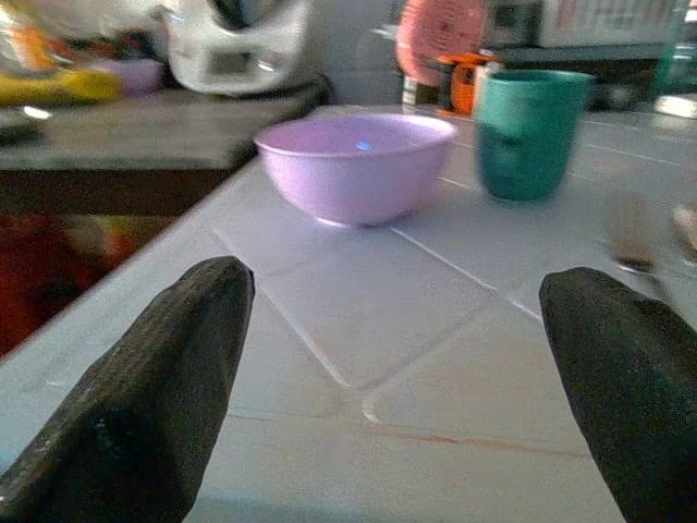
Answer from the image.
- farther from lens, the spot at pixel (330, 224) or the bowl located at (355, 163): the spot at pixel (330, 224)
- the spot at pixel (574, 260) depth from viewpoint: 26.4cm
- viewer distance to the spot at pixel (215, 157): 52.1cm
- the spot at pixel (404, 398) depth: 17.3cm
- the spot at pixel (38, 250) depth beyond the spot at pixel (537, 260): 66.5cm
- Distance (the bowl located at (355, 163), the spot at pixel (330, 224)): 7.7cm
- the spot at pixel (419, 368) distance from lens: 18.7cm
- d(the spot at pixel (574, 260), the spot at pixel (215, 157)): 40.9cm
